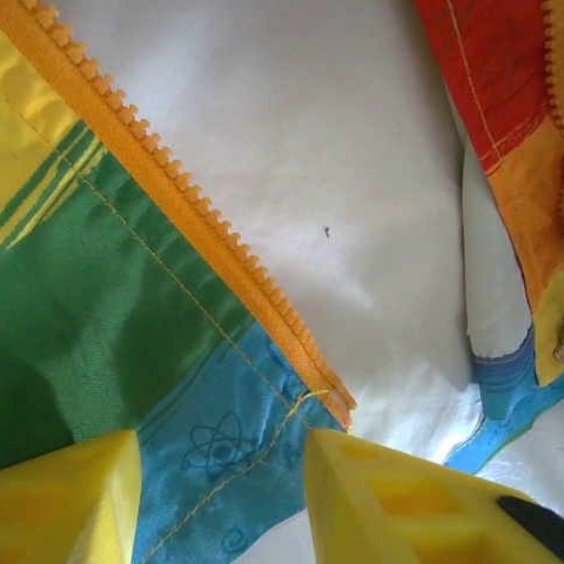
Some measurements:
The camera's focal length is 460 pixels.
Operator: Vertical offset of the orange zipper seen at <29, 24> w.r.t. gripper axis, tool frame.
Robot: Approximately 78 millimetres up.
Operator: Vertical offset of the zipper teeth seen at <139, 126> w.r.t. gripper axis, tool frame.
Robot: Approximately 60 millimetres up.
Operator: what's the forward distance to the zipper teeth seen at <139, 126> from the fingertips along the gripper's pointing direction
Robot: The zipper teeth seen at <139, 126> is 29 millimetres ahead.
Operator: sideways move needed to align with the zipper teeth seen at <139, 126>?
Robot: 17 millimetres left, more or less.
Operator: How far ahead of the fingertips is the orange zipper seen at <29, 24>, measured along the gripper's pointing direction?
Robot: The orange zipper seen at <29, 24>: 23 millimetres.
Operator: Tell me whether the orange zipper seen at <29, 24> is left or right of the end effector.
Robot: Left, as far as I can tell.
